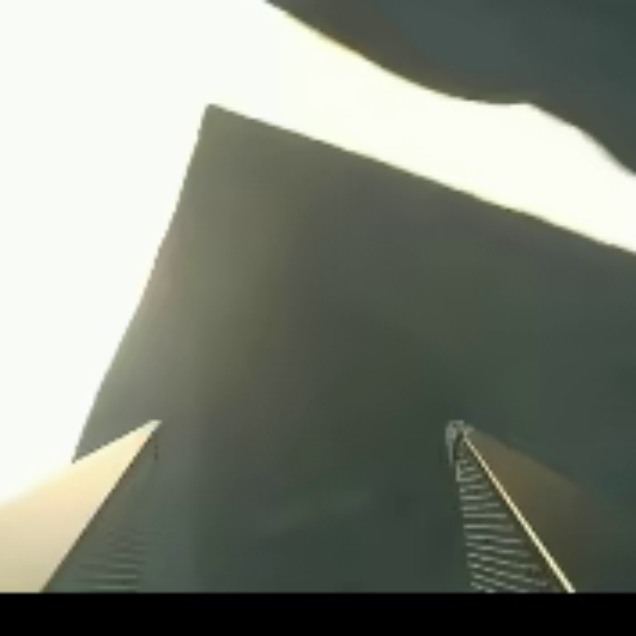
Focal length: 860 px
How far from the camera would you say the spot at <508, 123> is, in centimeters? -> About 33.2 cm
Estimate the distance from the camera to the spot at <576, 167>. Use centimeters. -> About 34.6 cm
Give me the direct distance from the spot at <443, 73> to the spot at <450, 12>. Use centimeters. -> About 2.2 cm
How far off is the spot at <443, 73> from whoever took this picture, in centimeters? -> About 31.7 cm
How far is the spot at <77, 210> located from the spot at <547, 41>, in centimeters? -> About 18.6 cm
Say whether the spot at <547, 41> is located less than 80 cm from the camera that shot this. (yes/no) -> Yes
